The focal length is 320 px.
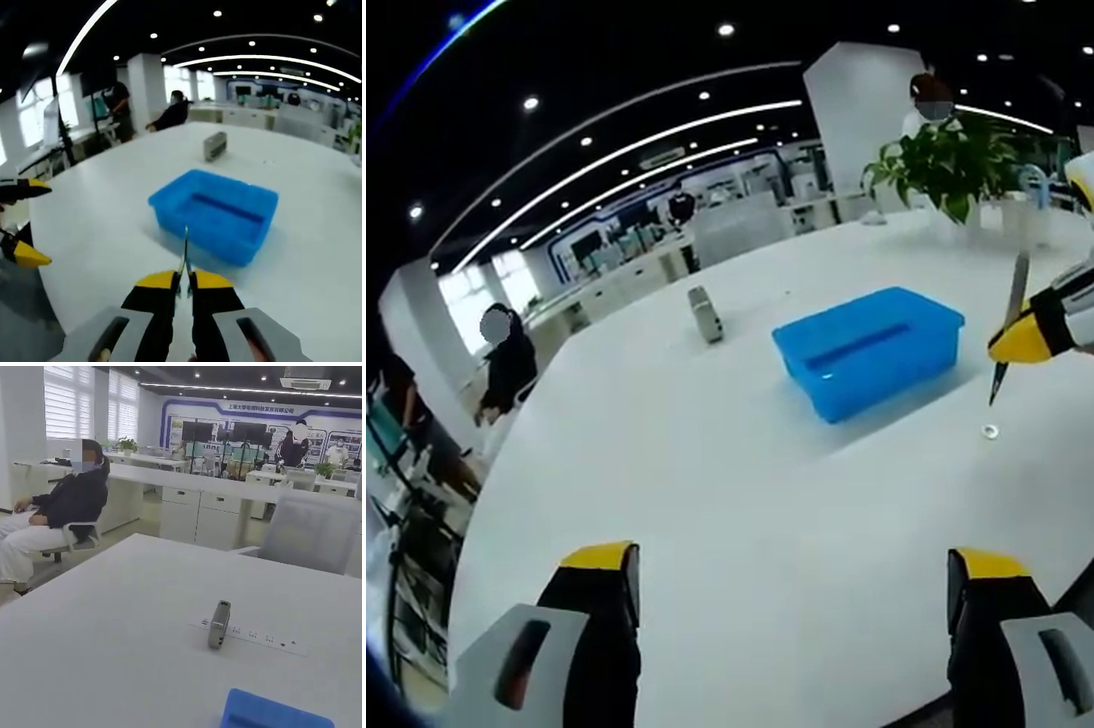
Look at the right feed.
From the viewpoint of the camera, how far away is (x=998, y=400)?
0.678 ft

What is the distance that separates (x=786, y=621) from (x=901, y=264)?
2.013 feet

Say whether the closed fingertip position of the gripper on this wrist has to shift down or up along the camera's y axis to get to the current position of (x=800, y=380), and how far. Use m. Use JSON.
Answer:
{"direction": "up", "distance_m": 0.054}

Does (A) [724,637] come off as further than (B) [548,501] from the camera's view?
No

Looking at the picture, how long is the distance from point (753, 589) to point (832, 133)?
3.679 meters

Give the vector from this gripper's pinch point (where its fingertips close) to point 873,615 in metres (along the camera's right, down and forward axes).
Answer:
(0.047, 0.074, 0.021)

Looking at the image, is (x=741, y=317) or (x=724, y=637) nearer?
(x=724, y=637)

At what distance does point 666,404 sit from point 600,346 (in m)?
0.461

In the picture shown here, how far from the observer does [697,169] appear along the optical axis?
4509 millimetres

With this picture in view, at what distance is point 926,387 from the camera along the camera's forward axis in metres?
0.260

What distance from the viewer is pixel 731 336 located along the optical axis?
0.512 meters

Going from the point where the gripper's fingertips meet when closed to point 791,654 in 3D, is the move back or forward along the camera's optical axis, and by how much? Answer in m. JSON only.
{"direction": "forward", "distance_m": 0.019}

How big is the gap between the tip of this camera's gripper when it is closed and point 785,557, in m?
0.098

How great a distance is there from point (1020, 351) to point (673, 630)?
299 mm

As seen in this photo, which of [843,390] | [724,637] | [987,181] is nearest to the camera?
[724,637]

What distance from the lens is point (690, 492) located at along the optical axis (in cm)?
26.9

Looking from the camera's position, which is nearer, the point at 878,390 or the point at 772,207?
the point at 878,390

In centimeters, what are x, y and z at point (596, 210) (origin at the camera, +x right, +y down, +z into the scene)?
(-238.4, -259.3, 469.1)

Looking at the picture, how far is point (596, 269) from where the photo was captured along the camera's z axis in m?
4.600

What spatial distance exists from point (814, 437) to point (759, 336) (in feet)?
0.775

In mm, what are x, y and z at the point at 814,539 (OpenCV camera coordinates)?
(53, 118, 187)

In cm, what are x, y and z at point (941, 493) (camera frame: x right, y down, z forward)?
(14.1, 8.8, 17.1)

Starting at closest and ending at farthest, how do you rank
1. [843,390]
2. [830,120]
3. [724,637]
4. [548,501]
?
1. [724,637]
2. [843,390]
3. [548,501]
4. [830,120]

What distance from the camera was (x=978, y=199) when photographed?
1.533 ft

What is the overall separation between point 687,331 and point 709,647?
52.5cm

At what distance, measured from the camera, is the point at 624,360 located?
62.2 centimetres

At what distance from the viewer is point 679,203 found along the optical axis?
4399mm
